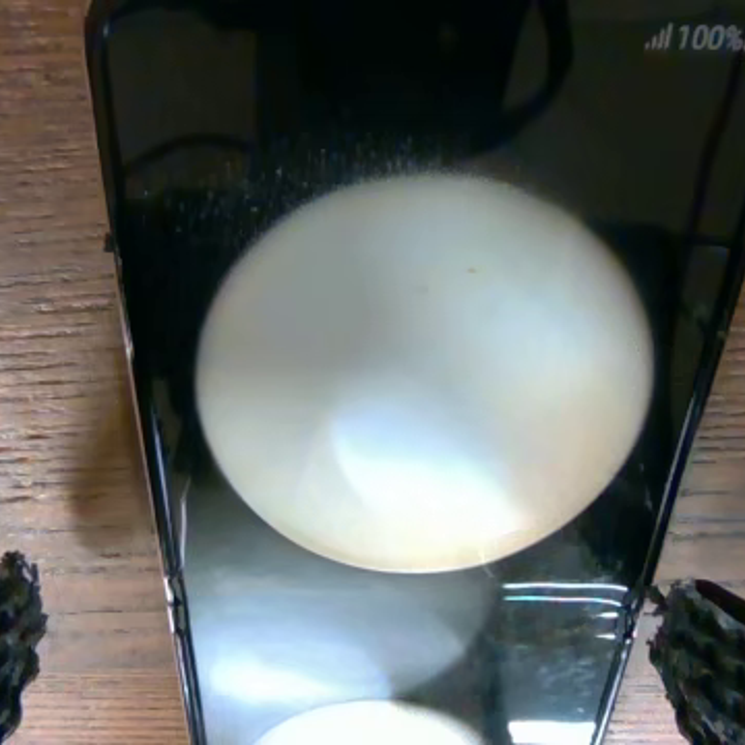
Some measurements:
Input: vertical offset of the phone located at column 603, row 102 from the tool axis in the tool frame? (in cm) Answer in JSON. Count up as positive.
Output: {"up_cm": 6.7}
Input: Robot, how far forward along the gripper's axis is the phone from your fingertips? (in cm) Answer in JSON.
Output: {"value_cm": 0.6}
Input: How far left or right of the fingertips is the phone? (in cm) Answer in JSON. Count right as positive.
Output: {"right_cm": 2.6}
